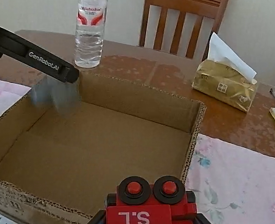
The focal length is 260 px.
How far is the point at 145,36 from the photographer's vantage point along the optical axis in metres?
1.266

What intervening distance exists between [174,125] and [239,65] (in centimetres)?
17.8

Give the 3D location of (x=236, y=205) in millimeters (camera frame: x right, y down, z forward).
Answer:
(137, 126, 326)

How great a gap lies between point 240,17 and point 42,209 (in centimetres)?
121.7

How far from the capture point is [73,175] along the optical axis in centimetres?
32.4

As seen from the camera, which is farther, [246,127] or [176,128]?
[246,127]

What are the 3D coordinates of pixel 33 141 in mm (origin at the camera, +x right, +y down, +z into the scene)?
(-152, 39, 360)

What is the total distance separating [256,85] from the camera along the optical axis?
1.624 ft

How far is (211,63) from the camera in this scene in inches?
21.09

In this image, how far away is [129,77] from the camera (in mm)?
564

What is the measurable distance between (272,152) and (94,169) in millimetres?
315

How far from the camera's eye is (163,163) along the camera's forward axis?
36.0 centimetres

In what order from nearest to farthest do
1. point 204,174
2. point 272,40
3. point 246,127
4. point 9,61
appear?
point 204,174, point 246,127, point 9,61, point 272,40

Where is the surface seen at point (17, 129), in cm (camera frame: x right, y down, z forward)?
(-17.4, 2.1, 35.4)

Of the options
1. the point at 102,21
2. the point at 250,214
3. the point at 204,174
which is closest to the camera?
the point at 250,214

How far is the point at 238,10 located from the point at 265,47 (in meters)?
0.237

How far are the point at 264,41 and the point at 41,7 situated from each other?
4.032 feet

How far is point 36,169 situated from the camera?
32.3cm

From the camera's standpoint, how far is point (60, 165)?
0.335 m

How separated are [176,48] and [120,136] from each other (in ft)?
3.150

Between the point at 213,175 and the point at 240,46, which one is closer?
the point at 213,175

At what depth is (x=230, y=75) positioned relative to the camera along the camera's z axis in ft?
1.672

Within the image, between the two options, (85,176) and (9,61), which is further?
(9,61)
